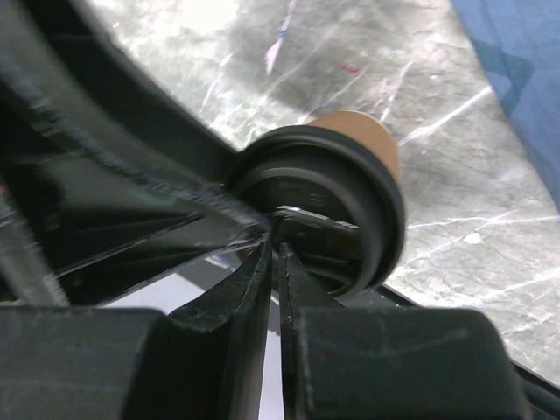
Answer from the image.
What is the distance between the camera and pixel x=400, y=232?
Estimated at 0.137m.

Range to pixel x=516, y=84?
It's about 0.175m away.

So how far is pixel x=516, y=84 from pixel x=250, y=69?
The distance is about 0.155m.

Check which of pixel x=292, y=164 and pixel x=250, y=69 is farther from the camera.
Probably pixel x=250, y=69.

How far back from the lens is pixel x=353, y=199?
Looks like 0.126m.

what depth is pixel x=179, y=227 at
Looks like 0.128m.

